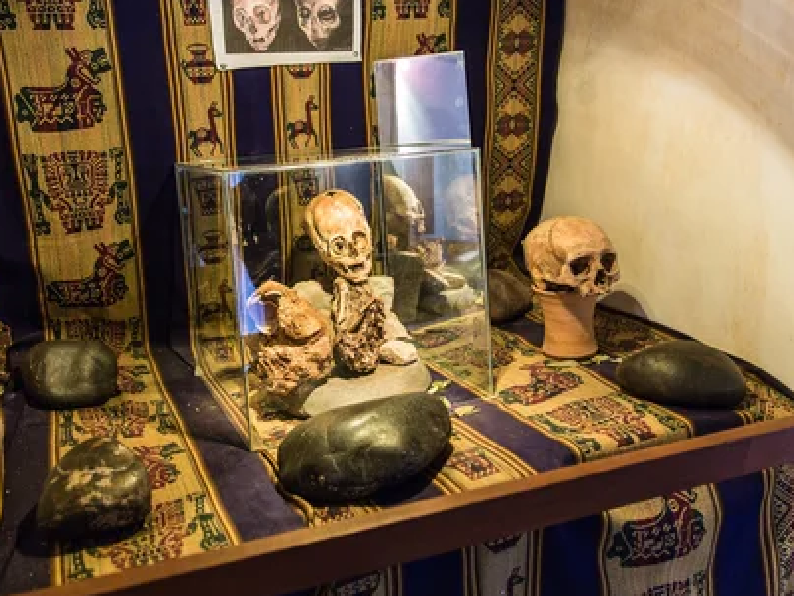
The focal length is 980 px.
depth of the skull on textile at column 341, row 234	1.6 m
depth of the photograph print at column 284, row 6	2.0 m
depth of the glass display case at column 335, row 280	1.7 m
